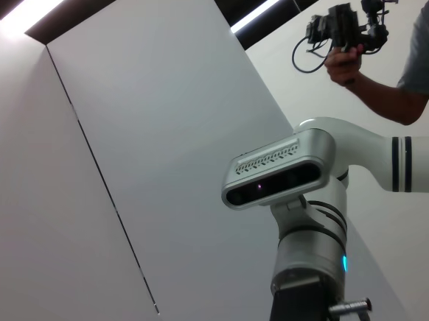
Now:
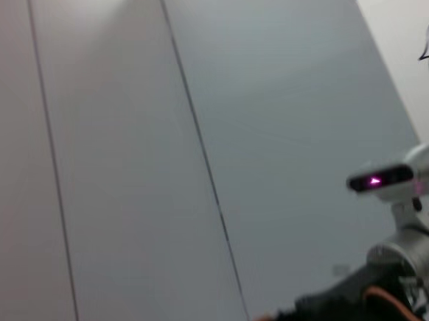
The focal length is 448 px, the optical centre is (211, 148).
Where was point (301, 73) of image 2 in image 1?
[215, 144]
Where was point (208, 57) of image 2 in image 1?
[119, 137]
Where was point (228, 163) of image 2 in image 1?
[155, 244]
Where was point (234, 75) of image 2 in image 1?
[149, 153]
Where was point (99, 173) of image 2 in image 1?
[17, 294]
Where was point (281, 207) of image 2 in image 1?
[218, 282]
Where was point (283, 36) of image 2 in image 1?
[192, 110]
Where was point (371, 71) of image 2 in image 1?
[280, 136]
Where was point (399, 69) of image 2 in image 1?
[291, 114]
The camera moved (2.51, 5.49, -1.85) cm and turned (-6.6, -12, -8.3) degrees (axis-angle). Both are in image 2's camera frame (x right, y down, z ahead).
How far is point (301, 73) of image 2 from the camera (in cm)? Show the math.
In image 1: (215, 144)
Lens distortion: small
Corrected for the turn = (215, 144) rotated by (6.6, 12, 8.3) degrees = (315, 99)
Disparity in y = 99 - 73 = 26 px
Pixels from centre = 99 - 148 = -49 px
Depth = (focal length × move down - pixels from centre × move ahead) / disparity = (448 × 5.49 - (-49) × (-1.85)) / 26 = (2459.52 - 90.65) / 26 = 2368.87 / 26 = 91.1 cm
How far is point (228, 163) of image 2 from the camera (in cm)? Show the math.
In image 1: (155, 244)
Lens distortion: small
Corrected for the turn = (155, 244) rotated by (6.6, 12, 8.3) degrees = (240, 189)
Disparity in y = 189 - 163 = 26 px
Pixels from centre = 189 - 148 = 41 px
Depth = (focal length × move down - pixels from centre × move ahead) / disparity = (448 × 5.49 - 41 × (-1.85)) / 26 = (2459.52 - (-75.85)) / 26 = 2535.37 / 26 = 97.5 cm
